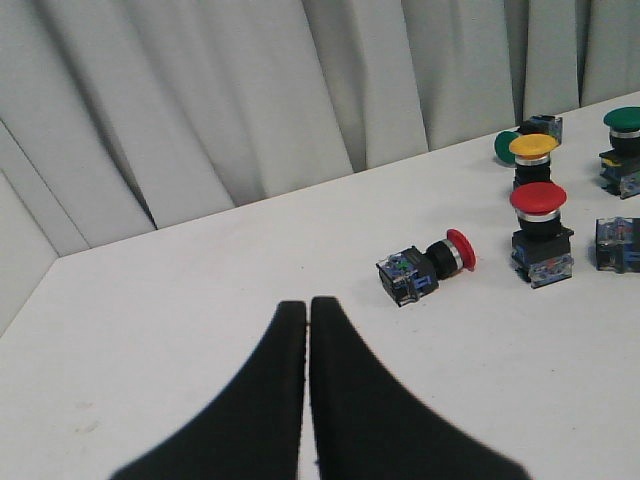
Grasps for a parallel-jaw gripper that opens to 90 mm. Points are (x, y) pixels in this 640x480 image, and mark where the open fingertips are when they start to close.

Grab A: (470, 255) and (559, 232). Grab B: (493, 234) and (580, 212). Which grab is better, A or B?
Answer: B

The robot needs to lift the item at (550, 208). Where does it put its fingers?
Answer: [[503, 239], [576, 215]]

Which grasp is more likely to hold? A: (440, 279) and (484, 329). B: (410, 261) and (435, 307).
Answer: B

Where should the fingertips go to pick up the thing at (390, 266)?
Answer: [[371, 281], [435, 306]]

